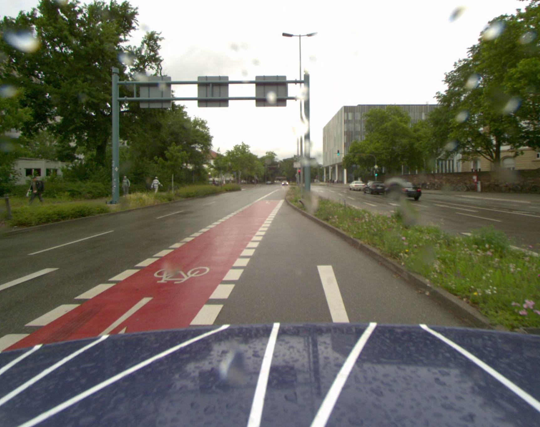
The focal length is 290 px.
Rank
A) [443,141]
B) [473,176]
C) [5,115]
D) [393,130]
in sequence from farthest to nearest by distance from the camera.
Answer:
[393,130], [473,176], [443,141], [5,115]

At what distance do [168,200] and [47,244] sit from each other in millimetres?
13390

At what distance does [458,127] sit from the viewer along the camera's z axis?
79.1 feet

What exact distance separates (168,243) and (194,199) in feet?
58.6

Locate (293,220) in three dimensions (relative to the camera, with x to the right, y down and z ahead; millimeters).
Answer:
(934, 229, 11241)

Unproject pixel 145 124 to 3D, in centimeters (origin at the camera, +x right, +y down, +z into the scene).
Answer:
(-1266, -913, 2855)

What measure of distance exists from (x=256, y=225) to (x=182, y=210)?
7.65m

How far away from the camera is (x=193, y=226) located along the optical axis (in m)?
10.9

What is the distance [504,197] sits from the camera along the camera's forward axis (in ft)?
75.5

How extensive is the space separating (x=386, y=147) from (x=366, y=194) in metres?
24.3

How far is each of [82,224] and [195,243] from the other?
7307 millimetres

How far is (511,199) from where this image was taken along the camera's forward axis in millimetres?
20959

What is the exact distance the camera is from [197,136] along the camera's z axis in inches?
1927

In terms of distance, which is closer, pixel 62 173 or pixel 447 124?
pixel 447 124

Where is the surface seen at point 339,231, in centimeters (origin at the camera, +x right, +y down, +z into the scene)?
(193, 46, 796)

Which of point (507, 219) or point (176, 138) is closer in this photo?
point (507, 219)

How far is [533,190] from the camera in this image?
80.6ft

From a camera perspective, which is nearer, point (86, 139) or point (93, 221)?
point (93, 221)

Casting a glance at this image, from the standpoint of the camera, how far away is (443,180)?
3626cm

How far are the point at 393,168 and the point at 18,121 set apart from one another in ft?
178

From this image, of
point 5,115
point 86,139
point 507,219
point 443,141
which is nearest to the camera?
point 5,115

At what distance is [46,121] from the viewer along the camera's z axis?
27.8 m

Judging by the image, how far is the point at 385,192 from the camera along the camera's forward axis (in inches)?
1029
